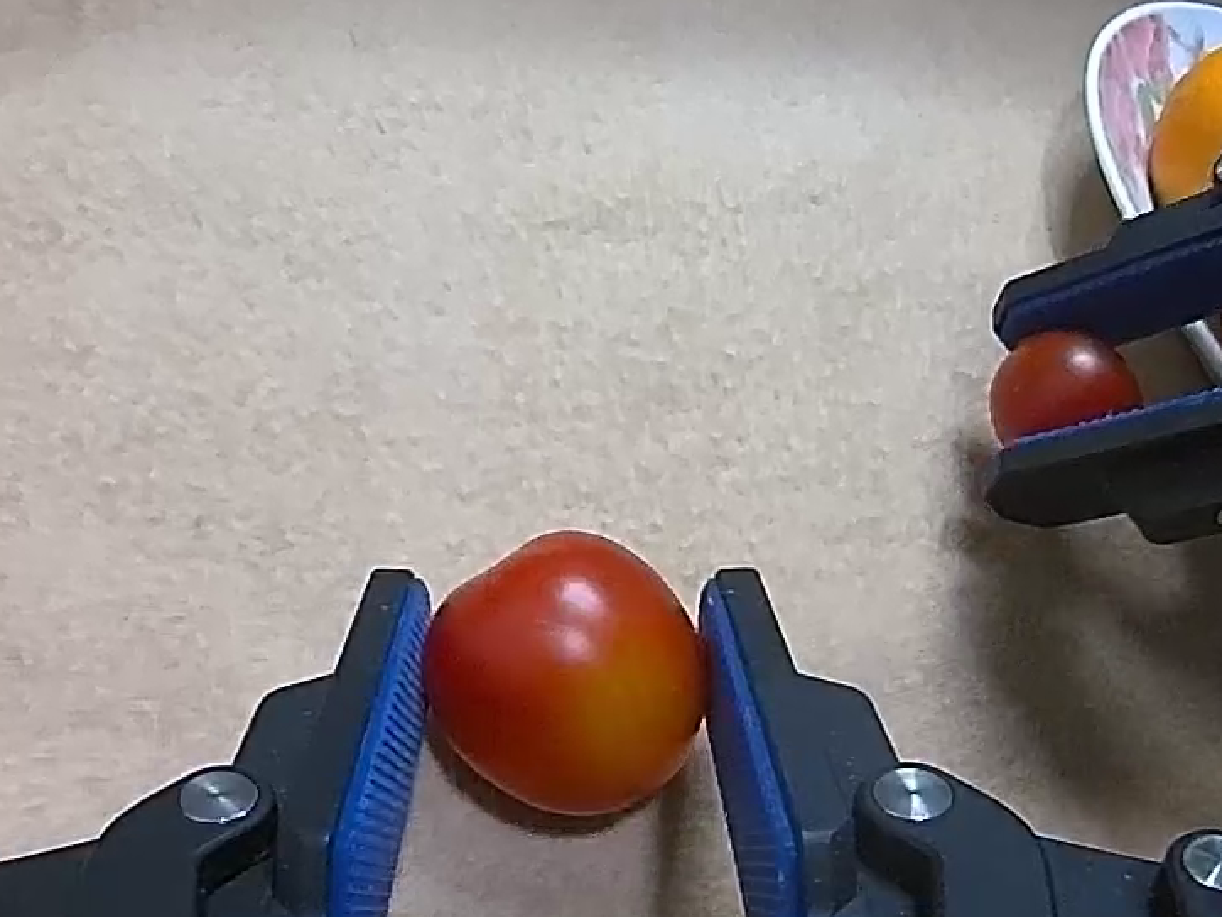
(1) gripper aperture needed for the large red-orange tomato? (in cm) Just the number.
Solution: 3.3
(2) The large red-orange tomato or the tan felt mat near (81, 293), which one's closer?
Solution: large red-orange tomato
